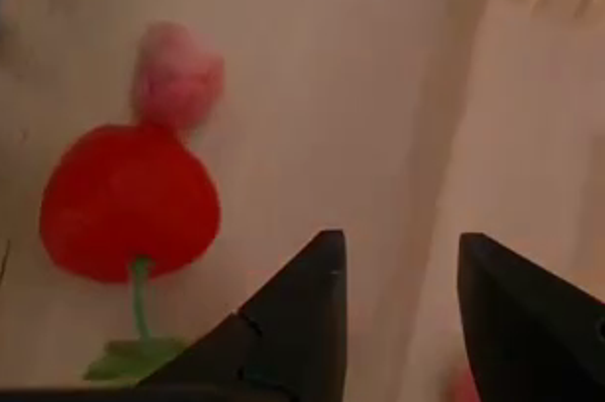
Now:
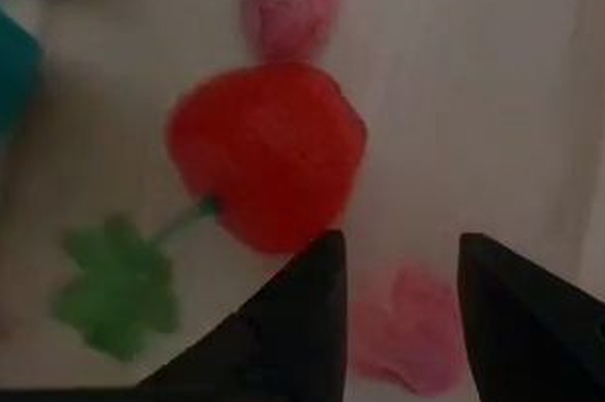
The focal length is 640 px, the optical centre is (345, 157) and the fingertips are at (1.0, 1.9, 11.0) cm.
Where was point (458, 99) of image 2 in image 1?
[313, 181]
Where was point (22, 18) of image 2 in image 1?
out of view
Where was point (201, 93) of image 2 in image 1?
[87, 141]
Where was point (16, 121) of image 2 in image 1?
out of view
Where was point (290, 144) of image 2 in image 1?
[163, 194]
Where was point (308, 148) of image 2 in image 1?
[178, 200]
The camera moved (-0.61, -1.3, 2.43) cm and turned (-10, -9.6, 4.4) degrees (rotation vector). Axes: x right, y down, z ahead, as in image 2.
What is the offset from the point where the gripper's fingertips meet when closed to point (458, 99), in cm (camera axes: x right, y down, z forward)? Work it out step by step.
In image 1: (313, 181)
Lens distortion: small
With the camera's turn undone = (313, 181) rotated by (10, 9.6, -4.4) degrees = (419, 67)
Disparity in x = 419 - 458 = -39 px
Pixels from centre = 419 - 345 = 74 px
Depth = (focal length * move right - pixels from centre * move ahead) / disparity = (640 * (-0.61) - 74 * 2.43) / (-39) = (-390.4 - 179.82) / (-39) = -570.22 / (-39) = 14.6 cm
Right of the camera = (x - centre x) * depth / focal length = (458 - 345) * 14.6 / 640 = 2.6 cm
Down from the camera = (y - centre y) * depth / focal length = (99 - 157) * 14.6 / 640 = -1.3 cm
Offset = (right, down, depth) - fingertips = (2.6, -1.3, 14.6) - (1.0, 1.9, 11.0) = (1.6, -3.2, 3.6) cm
Would the fingertips close on that exact spot? no
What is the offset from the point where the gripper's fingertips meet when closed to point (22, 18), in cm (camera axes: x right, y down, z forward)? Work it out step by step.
In image 1: out of view, so can't triangulate
Depth by eye ~ 14.6 cm
Right of the camera = (x - centre x) * depth / focal length = (22 - 345) * 14.6 / 640 = -7.4 cm
Down from the camera = (y - centre y) * depth / focal length = (18 - 157) * 14.6 / 640 = -3.2 cm
Offset = (right, down, depth) - fingertips = (-7.4, -3.2, 14.6) - (1.0, 1.9, 11.0) = (-8.4, -5.1, 3.6) cm
Would the fingertips close on that exact spot? no
